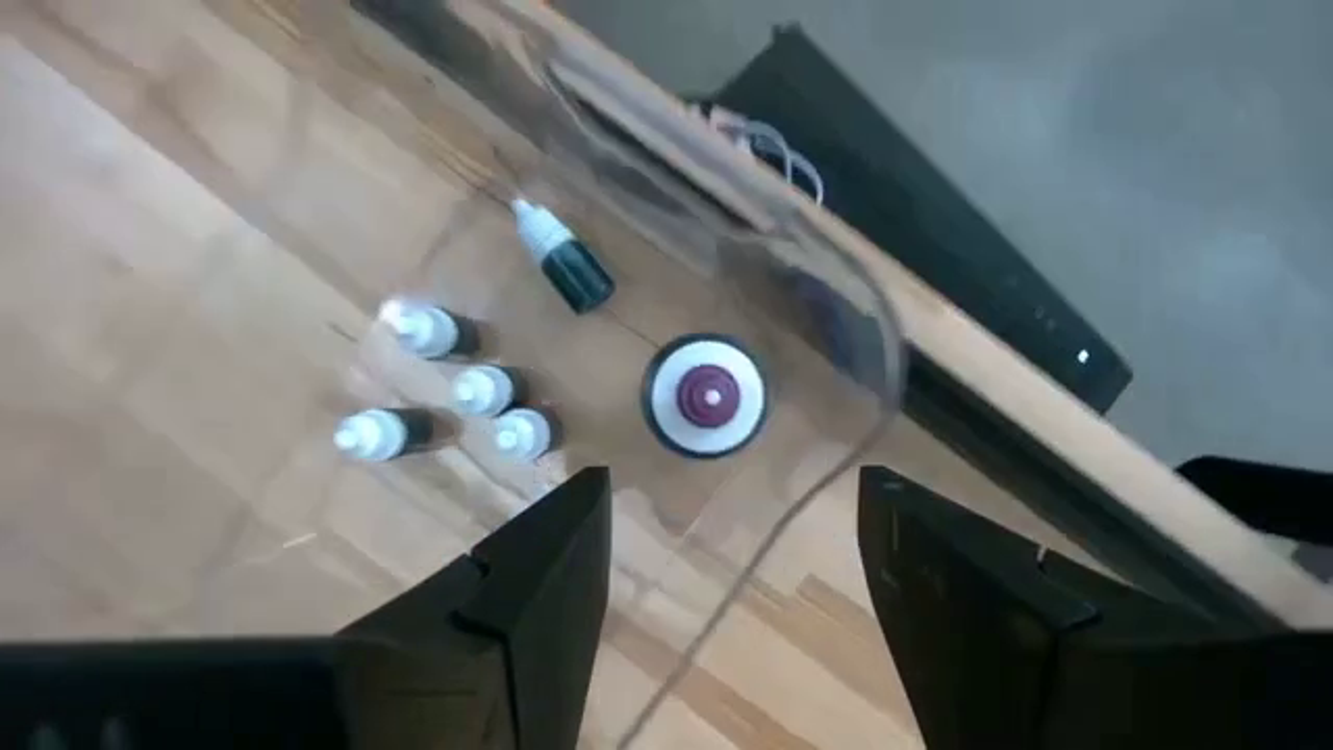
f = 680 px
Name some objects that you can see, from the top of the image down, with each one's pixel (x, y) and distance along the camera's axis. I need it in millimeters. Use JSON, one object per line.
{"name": "small dropper bottle", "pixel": [573, 271], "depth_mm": 244}
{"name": "white round object", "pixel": [423, 330], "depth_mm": 218}
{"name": "white round object", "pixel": [484, 390], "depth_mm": 220}
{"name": "white round object", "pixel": [663, 411], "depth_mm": 161}
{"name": "white round object", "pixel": [375, 434], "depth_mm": 220}
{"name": "white round object", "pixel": [521, 434], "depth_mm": 219}

